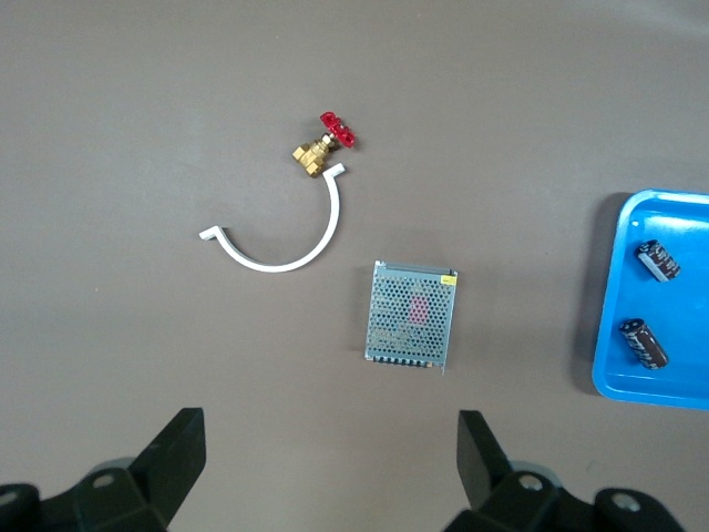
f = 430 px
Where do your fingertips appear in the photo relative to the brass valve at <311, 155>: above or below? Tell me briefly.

In the photo, the fingertips are below the brass valve at <311, 155>.

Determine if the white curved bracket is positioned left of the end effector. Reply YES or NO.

YES

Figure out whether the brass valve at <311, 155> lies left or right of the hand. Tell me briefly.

I'd say left.

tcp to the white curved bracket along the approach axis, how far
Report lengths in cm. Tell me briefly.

Approx. 37.6 centimetres.

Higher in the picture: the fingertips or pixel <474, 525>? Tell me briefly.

In the picture, the fingertips appear higher than pixel <474, 525>.

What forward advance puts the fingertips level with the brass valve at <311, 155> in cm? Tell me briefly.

37.1 centimetres or so.

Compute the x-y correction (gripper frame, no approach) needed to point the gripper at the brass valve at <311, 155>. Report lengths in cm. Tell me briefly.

Move 4.6 centimetres to the left and 16.9 centimetres up.

